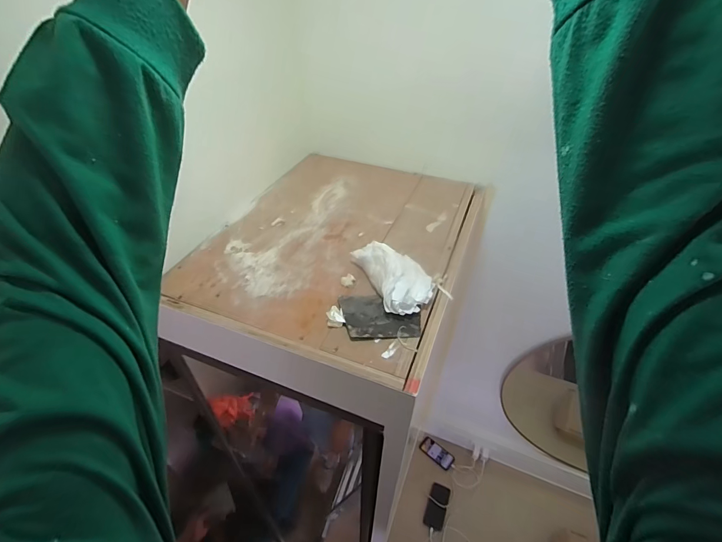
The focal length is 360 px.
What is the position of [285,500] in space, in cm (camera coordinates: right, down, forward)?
(-40.0, 121.9, 190.7)

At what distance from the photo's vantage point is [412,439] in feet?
5.583

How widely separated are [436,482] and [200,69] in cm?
178.2

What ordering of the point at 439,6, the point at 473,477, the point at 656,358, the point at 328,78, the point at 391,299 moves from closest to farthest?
the point at 656,358
the point at 391,299
the point at 439,6
the point at 328,78
the point at 473,477

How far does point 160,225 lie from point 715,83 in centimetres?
32.7

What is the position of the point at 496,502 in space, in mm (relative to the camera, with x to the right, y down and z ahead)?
(584, 996, 1546)

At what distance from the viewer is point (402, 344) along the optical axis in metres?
0.568

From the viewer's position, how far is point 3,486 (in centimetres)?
16.8

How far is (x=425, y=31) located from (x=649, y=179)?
2.679 feet

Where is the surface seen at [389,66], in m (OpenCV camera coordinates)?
(0.070, -0.502, 0.882)

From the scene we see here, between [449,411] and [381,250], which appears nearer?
[381,250]

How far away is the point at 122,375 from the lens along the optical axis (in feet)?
0.705

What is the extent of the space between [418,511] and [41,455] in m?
1.738

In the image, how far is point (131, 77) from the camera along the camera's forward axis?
21.5cm

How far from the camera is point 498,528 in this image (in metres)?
1.476

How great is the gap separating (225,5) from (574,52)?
0.790m

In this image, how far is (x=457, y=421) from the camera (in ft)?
5.621

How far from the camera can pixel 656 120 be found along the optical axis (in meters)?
0.182

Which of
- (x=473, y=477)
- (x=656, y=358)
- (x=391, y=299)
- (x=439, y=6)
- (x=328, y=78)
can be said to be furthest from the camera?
(x=473, y=477)

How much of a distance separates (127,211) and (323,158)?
0.807 meters

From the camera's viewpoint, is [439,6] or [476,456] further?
[476,456]

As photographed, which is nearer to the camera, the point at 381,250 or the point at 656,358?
the point at 656,358

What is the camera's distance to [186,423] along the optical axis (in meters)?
1.609
